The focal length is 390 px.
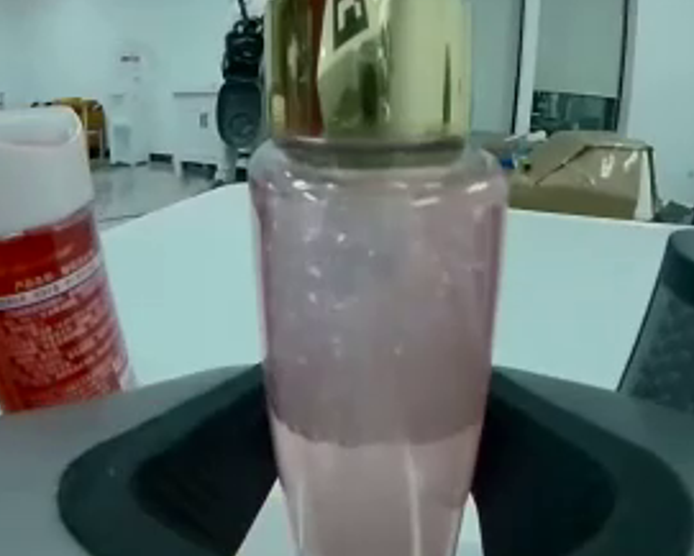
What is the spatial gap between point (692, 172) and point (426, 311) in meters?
3.706

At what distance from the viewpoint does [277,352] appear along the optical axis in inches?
3.21

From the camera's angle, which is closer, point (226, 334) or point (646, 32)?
point (226, 334)

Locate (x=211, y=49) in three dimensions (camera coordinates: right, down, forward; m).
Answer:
(-1.433, -2.238, 3.352)

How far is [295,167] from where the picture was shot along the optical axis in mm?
68

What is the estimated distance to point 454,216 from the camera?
0.066 metres

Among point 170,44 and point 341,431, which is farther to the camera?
point 170,44

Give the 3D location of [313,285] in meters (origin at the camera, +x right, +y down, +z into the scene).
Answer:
(-0.006, 0.001, 0.072)

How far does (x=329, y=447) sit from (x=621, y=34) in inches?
141.59

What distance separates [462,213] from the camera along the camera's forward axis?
6.6 centimetres

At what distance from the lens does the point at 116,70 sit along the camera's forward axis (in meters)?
3.560

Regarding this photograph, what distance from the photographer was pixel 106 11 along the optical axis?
3.572 m

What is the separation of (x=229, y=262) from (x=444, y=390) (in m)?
0.491

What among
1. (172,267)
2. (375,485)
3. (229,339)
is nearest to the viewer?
(375,485)

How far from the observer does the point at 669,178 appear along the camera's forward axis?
2.479 meters

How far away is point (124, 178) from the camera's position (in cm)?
348.0

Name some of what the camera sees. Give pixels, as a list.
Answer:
- white cap (6, 178)
- clear pink pump bottle (364, 290)

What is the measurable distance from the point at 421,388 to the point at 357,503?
0.034 meters
